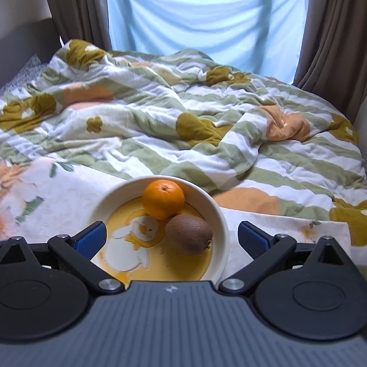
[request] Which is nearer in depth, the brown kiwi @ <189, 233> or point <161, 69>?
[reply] the brown kiwi @ <189, 233>
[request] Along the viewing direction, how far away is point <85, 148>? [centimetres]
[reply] 64.1 centimetres
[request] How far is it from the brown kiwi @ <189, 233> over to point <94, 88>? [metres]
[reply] 0.760 metres
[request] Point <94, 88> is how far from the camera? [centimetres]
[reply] 74.3 centimetres
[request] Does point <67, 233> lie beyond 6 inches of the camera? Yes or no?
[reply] yes
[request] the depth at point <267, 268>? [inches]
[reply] 2.6 inches
